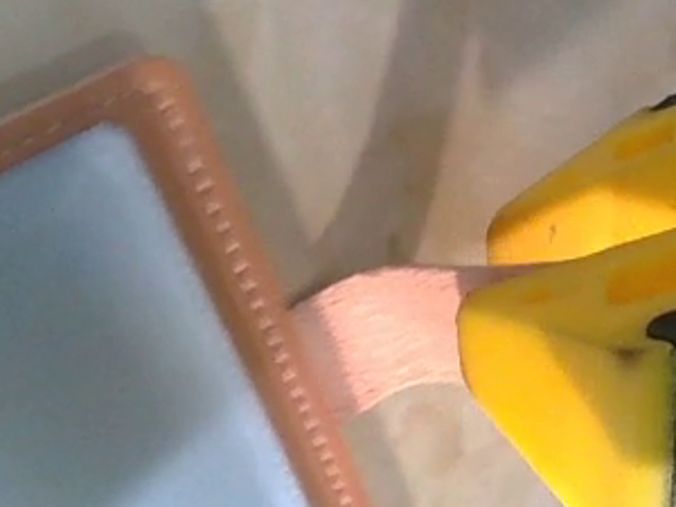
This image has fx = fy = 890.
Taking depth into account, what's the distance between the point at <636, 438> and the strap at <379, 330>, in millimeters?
51 mm
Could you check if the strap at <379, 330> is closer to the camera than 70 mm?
Nope
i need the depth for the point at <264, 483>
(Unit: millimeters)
128 mm
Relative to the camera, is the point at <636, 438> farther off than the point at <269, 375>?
Nope
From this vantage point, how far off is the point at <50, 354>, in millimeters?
107 mm
